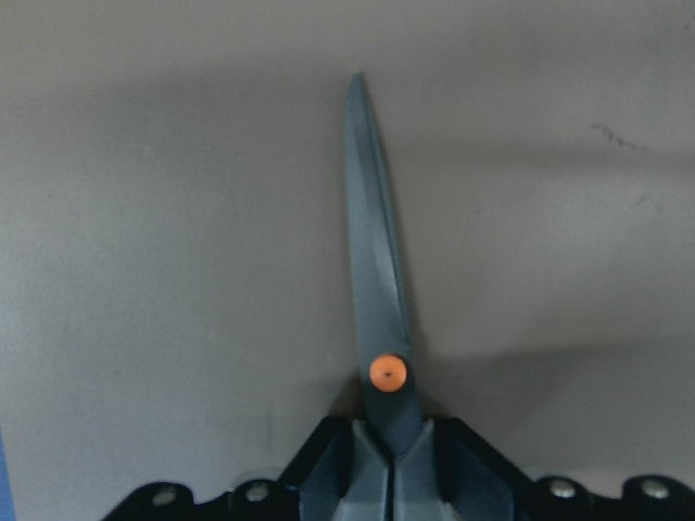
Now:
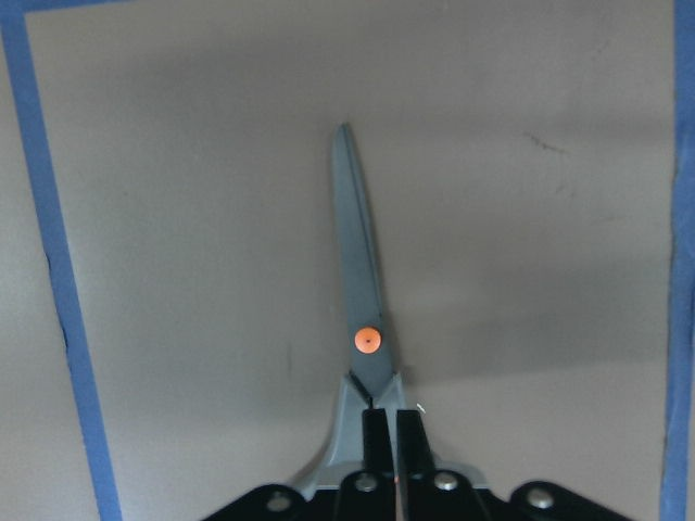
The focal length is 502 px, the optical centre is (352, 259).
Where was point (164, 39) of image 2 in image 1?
out of view
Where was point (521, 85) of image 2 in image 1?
[590, 59]
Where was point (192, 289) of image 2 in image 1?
[139, 328]
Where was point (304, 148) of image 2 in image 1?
[296, 139]
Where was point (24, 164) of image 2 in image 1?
out of view
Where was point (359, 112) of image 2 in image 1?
[372, 92]
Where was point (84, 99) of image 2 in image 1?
[0, 69]
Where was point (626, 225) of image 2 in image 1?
out of view
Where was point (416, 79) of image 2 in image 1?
[449, 49]
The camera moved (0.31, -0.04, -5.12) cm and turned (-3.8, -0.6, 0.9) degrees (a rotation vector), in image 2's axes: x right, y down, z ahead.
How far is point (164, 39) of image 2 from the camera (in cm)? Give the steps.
Same point in image 1: out of view, so can't triangulate
Estimated depth ≈ 18.1 cm
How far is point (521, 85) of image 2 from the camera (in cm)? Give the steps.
Same point in image 1: (590, 59)
Lens distortion: small
Corrected for the turn = (590, 59) rotated by (3.8, 0.6, -0.9) degrees = (600, 14)
Parallax in x = 600 - 521 = 79 px
Pixels from centre = 600 - 352 = 248 px
Depth = (focal length · move right - pixels from centre · move ahead) / parallax = (502 · 0.31 - 248 · (-5.12)) / 79 = (155.62 - (-1269.76)) / 79 = 1425.38 / 79 = 18.0 cm
